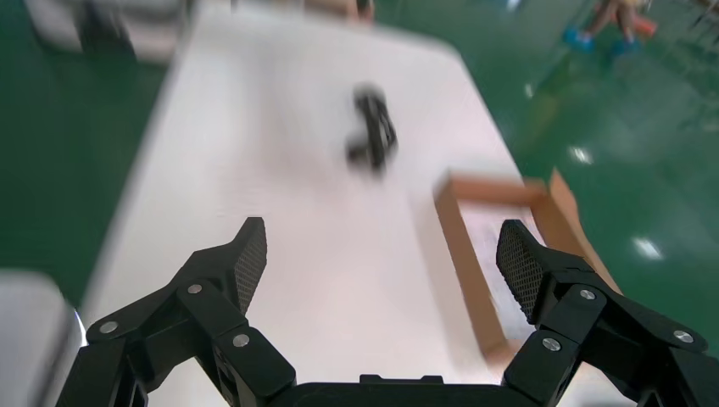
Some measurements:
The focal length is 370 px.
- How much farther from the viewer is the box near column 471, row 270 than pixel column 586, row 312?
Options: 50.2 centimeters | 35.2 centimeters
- 35.2 centimeters
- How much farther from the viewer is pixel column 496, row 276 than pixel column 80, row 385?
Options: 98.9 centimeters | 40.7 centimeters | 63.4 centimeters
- 40.7 centimeters
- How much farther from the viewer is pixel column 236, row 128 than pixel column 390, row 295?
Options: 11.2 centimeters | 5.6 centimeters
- 11.2 centimeters
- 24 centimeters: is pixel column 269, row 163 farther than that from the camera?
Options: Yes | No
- Yes
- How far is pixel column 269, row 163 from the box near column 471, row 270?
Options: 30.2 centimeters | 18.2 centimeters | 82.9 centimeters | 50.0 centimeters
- 30.2 centimeters
